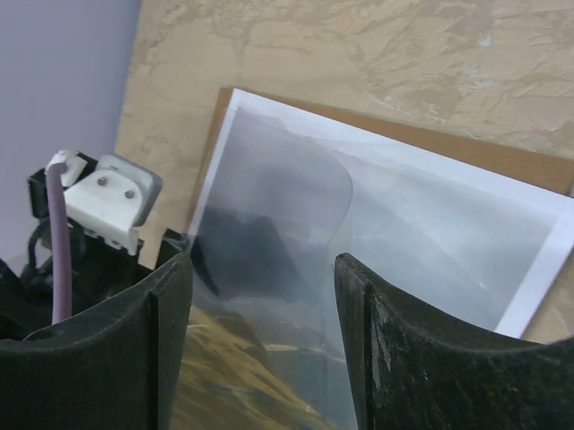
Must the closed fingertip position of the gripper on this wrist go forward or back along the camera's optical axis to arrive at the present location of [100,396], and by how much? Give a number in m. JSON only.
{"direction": "back", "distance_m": 0.084}

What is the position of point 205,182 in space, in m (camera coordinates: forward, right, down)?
(0.401, -0.085, -0.034)

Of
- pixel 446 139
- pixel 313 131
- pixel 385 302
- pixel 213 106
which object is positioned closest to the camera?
pixel 385 302

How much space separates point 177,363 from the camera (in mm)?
121

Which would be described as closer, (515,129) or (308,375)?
(515,129)

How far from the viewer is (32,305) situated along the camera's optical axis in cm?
24.4

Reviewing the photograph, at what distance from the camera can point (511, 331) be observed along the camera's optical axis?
0.745 feet

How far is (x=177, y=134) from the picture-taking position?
44.1cm

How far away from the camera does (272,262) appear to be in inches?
13.37

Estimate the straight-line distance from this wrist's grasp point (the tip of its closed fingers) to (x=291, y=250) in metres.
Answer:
0.180

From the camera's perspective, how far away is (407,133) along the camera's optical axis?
27.4cm

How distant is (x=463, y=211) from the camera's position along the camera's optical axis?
0.813 ft

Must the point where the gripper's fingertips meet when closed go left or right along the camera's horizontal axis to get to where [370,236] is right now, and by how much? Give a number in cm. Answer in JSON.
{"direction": "right", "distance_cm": 6.9}

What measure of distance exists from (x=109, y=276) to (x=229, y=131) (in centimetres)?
17.7

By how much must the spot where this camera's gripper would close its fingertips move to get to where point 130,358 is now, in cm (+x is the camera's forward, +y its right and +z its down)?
(-7.0, -2.3, 1.2)

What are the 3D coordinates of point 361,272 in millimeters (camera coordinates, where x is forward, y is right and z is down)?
(120, 23, 18)

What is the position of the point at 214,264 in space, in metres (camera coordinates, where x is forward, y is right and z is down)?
(0.385, -0.072, 0.050)

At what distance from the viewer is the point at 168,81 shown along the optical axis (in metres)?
0.460

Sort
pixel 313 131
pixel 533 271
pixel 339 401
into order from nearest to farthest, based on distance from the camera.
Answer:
pixel 533 271
pixel 339 401
pixel 313 131

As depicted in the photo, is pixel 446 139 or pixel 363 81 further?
pixel 363 81

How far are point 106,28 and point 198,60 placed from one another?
196 mm

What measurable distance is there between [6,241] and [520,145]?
57.1 centimetres

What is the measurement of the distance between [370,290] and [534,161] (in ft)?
0.578

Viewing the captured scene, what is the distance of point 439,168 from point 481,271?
2.74 inches

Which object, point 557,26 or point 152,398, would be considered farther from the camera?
point 557,26

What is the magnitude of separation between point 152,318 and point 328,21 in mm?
301

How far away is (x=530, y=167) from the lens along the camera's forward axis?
8.92 inches
